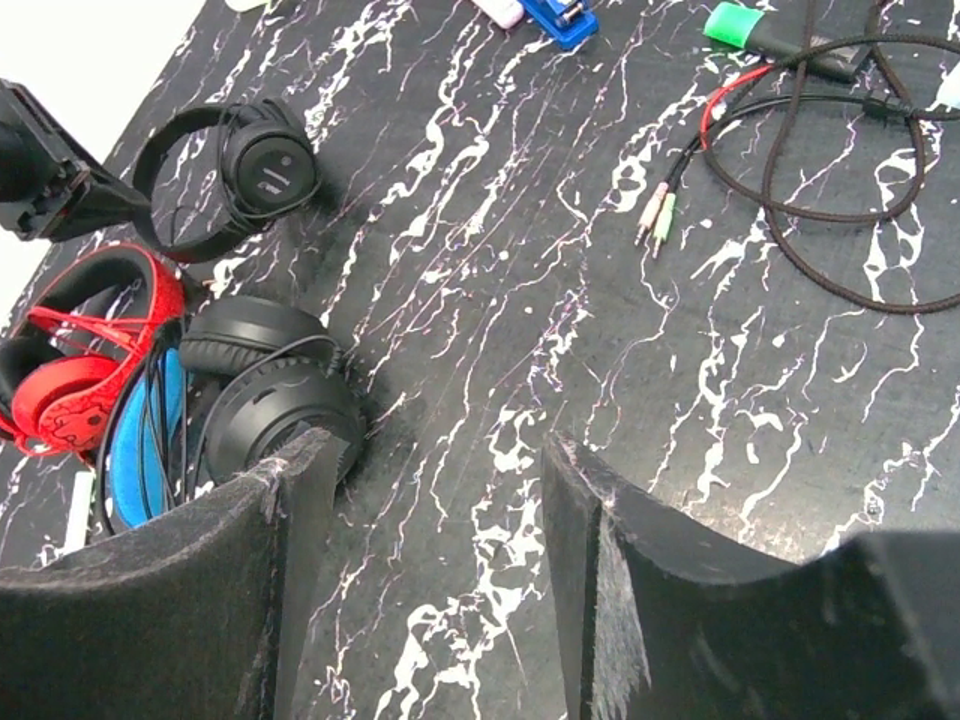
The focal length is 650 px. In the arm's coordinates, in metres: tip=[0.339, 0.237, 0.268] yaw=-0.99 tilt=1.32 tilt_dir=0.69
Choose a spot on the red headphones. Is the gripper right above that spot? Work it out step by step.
Red headphones: at (71, 368)
Going straight down, the gripper lands at: (628, 566)
Offset right in the image ≈ -0.385 m
Offset up in the image ≈ 0.157 m
Image right, in the arm's axes = (cos(yaw), sin(yaw)) = (cos(-0.99), sin(-0.99)) = (0.549, -0.836)
Image up, in the arm's axes = (-sin(yaw), cos(yaw)) = (0.836, 0.549)
Move = offset right * image right + offset up * image up = -0.385 * (0.549, -0.836) + 0.157 * (0.836, 0.549) = (-0.080, 0.408) m
Goal = tip + move = (0.339, 0.237) + (-0.080, 0.408) = (0.259, 0.645) m
Distance to move = sqrt((-0.080)^2 + 0.408^2) = 0.416 m
Lined up (within 0.02 m)? 0.416 >= 0.02, so no
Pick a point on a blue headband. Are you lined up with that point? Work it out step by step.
Blue headband: at (258, 405)
Going straight down, the gripper lands at: (628, 566)
Offset right in the image ≈ -0.185 m
Offset up in the image ≈ 0.089 m
Image right, in the arm's axes = (cos(yaw), sin(yaw)) = (cos(-0.99), sin(-0.99)) = (0.549, -0.836)
Image up, in the arm's axes = (-sin(yaw), cos(yaw)) = (0.836, 0.549)
Move = offset right * image right + offset up * image up = -0.185 * (0.549, -0.836) + 0.089 * (0.836, 0.549) = (-0.027, 0.204) m
Goal = tip + move = (0.339, 0.237) + (-0.027, 0.204) = (0.312, 0.441) m
Distance to move = sqrt((-0.027)^2 + 0.204^2) = 0.206 m
Lined up (within 0.02 m)? 0.206 >= 0.02, so no
